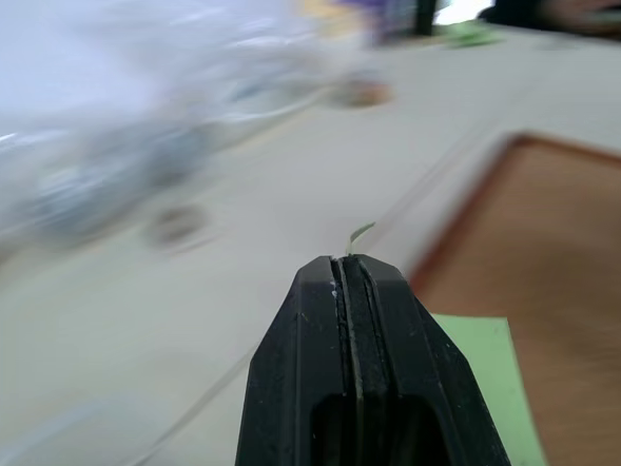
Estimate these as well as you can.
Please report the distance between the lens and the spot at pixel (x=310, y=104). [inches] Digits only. 22.2
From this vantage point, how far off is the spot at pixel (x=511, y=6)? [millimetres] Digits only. 897
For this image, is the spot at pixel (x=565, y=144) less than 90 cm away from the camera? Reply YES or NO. YES.
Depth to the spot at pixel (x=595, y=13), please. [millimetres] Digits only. 836
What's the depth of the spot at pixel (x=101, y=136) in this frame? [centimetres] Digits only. 40.1
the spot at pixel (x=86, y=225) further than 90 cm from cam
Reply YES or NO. NO.
